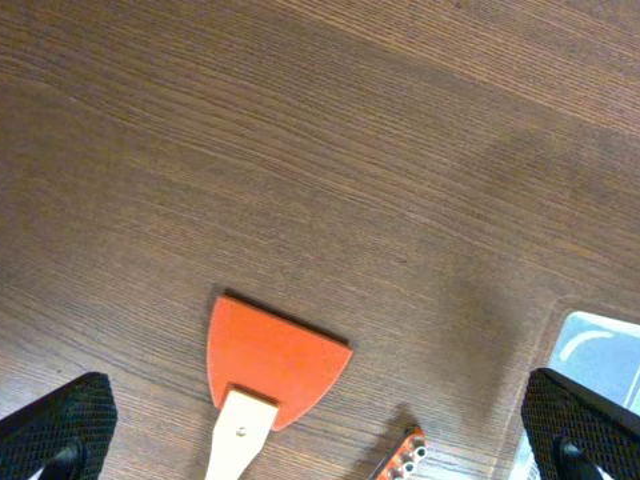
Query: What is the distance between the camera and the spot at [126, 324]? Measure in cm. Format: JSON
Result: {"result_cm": 29.9}
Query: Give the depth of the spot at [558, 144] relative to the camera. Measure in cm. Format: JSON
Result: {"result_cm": 29.2}
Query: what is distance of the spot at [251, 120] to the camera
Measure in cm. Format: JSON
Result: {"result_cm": 29.1}
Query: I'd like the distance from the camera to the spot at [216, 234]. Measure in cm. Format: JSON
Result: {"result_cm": 29.5}
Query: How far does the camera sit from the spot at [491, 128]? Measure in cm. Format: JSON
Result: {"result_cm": 29.1}
